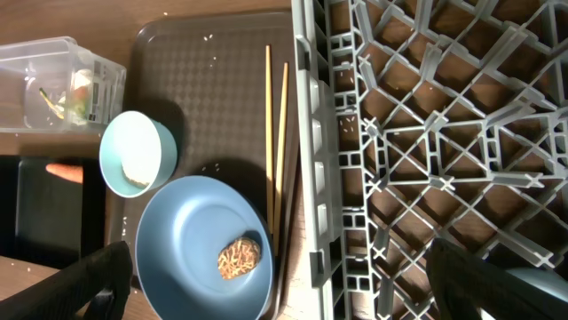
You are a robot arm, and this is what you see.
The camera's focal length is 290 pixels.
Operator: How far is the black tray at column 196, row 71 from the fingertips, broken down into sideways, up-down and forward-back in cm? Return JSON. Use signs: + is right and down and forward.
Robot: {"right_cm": -12.6, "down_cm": -1.3, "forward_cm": 36.0}
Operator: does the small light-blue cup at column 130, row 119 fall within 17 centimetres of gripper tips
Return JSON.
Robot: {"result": false}
